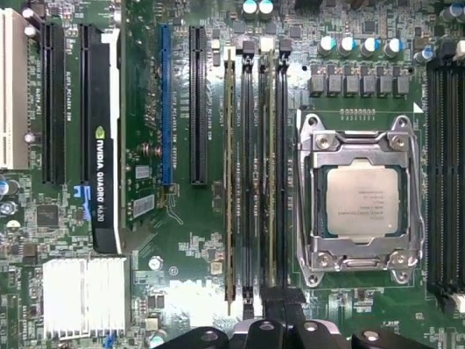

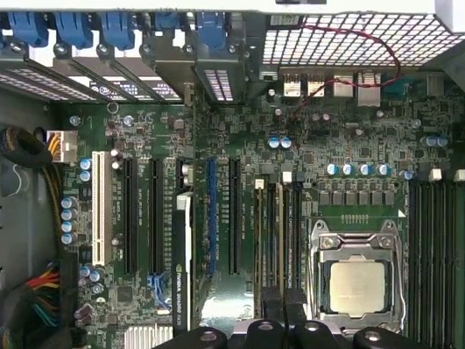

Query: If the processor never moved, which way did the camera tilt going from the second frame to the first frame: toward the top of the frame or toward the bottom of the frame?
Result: toward the bottom of the frame
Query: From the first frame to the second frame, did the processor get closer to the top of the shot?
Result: no
